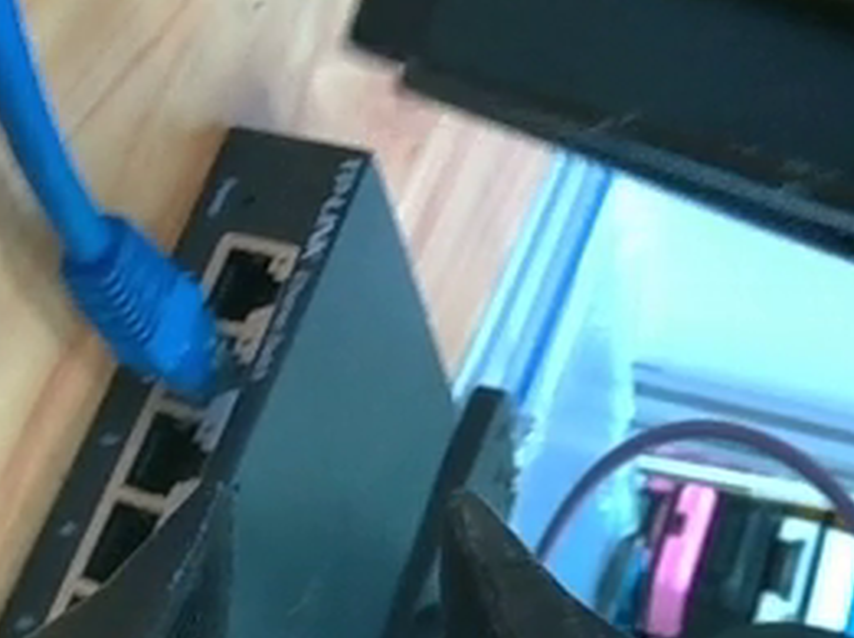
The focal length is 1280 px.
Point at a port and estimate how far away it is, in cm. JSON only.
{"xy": [171, 453], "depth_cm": 18.8}
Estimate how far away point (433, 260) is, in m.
0.332
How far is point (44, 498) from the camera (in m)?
0.185
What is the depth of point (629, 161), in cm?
16.9
